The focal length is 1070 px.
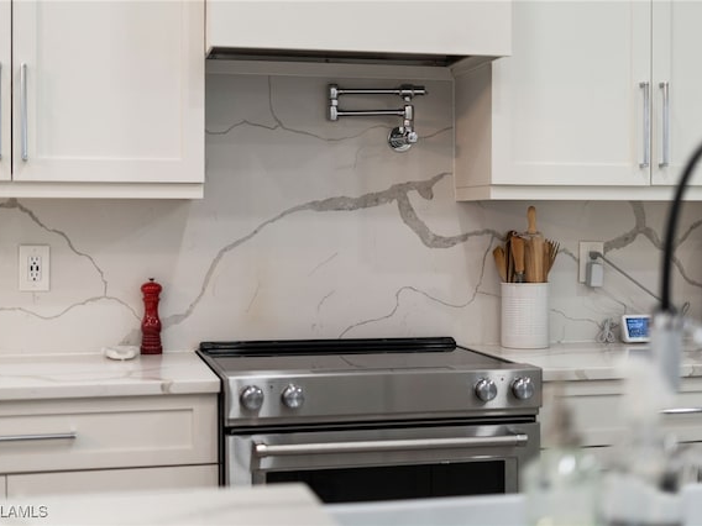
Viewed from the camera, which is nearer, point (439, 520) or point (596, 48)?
point (439, 520)

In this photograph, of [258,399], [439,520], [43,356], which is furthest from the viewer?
[43,356]

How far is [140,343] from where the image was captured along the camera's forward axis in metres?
3.00

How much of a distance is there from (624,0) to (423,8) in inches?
24.3

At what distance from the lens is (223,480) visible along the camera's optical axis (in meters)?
2.50

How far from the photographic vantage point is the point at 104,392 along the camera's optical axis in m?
2.44

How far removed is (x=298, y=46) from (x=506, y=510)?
1638mm

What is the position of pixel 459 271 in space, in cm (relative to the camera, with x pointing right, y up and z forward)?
(32, -2, 320)

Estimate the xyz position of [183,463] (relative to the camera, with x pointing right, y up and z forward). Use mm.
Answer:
(-389, -467, 2494)

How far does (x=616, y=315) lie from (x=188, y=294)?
1321 mm

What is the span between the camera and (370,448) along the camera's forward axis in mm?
2492

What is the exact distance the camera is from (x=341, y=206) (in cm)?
312

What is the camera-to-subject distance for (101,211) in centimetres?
296

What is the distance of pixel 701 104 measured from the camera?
9.87ft

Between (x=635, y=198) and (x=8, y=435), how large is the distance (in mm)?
1769

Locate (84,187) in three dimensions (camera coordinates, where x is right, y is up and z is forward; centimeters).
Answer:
(-66, 19, 266)

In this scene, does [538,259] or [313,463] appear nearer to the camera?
[313,463]

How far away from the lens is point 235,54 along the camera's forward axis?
2.96 meters

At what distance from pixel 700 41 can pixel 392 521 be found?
2.17 meters

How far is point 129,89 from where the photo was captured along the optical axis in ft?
8.72

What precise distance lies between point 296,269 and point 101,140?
0.71 meters

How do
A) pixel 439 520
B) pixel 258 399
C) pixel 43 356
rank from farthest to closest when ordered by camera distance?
pixel 43 356 > pixel 258 399 > pixel 439 520

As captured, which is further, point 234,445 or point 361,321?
point 361,321
